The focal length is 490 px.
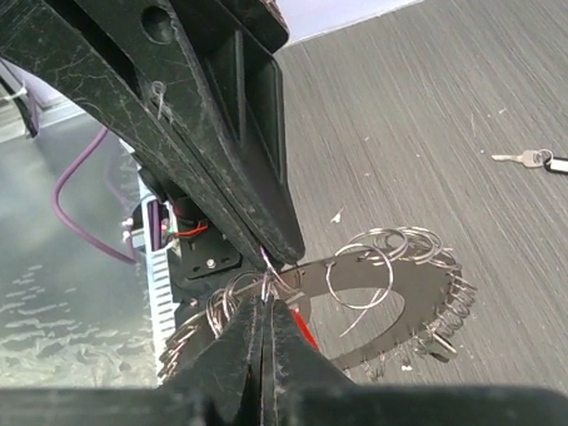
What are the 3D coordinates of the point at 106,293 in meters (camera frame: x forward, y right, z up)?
(0.585, -0.215, -0.098)

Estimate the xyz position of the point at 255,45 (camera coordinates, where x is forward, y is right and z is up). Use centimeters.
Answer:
(17.8, -1.0, 5.9)

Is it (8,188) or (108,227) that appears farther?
(8,188)

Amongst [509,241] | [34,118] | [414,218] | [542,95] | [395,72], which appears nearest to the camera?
[509,241]

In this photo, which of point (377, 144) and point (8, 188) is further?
point (8, 188)

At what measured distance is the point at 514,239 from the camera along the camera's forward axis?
520 mm

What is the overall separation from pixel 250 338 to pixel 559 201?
0.526 meters

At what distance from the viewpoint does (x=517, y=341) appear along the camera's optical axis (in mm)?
464

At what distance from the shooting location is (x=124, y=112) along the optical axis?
14.1 cm

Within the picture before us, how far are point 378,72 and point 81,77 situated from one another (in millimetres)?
608

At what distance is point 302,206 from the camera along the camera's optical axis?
598 millimetres

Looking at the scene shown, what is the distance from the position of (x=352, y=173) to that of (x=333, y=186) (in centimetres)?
2.8

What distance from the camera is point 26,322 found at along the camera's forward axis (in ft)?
1.922

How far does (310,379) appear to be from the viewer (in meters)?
0.084

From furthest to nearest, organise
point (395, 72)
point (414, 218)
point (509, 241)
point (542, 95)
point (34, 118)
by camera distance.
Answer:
1. point (34, 118)
2. point (395, 72)
3. point (542, 95)
4. point (414, 218)
5. point (509, 241)

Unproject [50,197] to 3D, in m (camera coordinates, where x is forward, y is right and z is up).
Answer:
(0.693, -0.333, 0.022)

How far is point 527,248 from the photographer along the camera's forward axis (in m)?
0.512

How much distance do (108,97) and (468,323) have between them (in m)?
0.438

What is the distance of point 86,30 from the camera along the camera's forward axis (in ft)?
0.433

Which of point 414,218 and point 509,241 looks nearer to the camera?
point 509,241

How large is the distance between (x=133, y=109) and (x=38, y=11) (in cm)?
3.3

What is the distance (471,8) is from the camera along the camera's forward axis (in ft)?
2.376

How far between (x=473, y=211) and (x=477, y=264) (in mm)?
66
